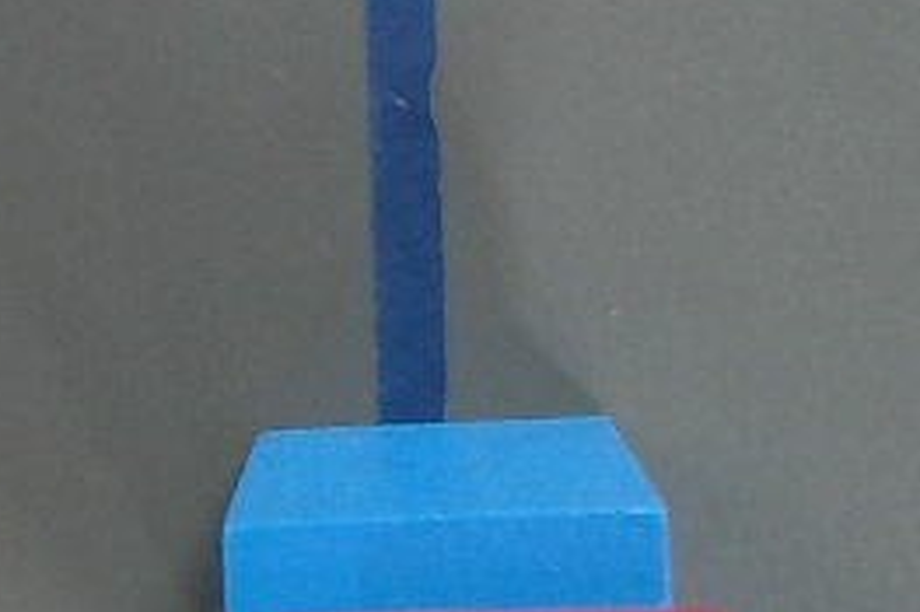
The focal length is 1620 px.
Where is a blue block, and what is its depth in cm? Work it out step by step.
Position in the image: (480, 515)
Endpoints: (224, 547), (658, 498)
Span in pixels = √((658 - 224)² + (547 - 498)²) = 437 px
True span ≈ 5.0 cm
Depth = focal length · true span / span in pixels = 1620 · 5.0 / 437 = 18.5 cm
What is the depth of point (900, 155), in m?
0.230
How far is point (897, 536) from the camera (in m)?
0.233
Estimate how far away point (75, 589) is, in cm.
23.4
